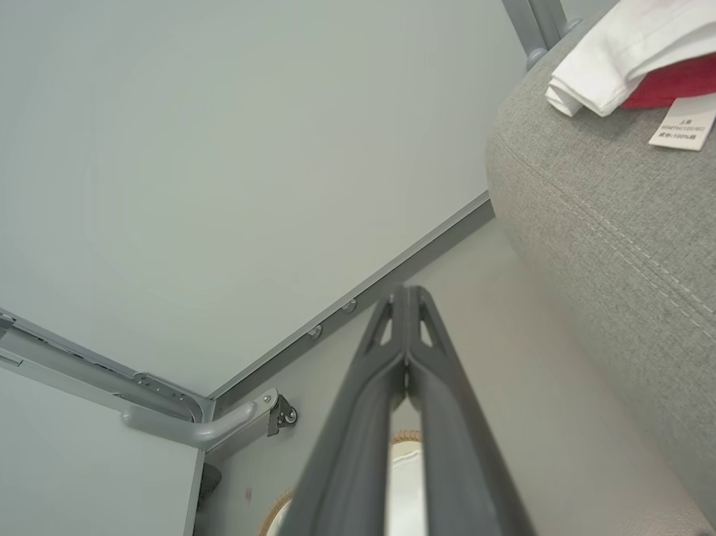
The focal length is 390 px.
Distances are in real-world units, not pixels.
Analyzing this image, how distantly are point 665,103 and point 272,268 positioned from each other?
2.093 feet

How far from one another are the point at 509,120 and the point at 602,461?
0.384 metres

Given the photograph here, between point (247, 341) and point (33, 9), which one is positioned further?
point (247, 341)

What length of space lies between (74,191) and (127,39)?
0.243 metres

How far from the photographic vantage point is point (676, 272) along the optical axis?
0.545 ft

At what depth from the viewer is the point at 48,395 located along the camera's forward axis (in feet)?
2.151

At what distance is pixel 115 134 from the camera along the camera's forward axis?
0.562 metres

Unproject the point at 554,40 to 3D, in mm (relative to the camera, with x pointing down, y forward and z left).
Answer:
(-347, 549, -298)

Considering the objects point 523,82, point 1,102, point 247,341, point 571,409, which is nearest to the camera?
point 523,82

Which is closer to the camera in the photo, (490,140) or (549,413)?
(490,140)

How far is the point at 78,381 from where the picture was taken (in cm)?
70.6

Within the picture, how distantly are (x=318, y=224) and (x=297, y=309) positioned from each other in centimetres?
20.6

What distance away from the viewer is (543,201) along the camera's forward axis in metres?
0.265

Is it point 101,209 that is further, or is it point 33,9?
point 101,209

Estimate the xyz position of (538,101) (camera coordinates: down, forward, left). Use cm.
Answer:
(-13.4, 29.4, -14.5)

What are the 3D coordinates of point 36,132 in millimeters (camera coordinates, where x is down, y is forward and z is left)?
(-186, 544, 437)

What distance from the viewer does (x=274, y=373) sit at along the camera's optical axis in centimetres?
94.4

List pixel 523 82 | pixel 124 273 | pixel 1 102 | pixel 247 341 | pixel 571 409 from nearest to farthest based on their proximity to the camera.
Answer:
pixel 523 82 < pixel 571 409 < pixel 1 102 < pixel 124 273 < pixel 247 341

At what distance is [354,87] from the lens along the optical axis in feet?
1.846

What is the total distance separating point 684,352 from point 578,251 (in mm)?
86

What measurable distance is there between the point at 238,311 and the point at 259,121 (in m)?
0.379

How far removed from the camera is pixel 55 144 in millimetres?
558

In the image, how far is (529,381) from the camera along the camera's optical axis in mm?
514
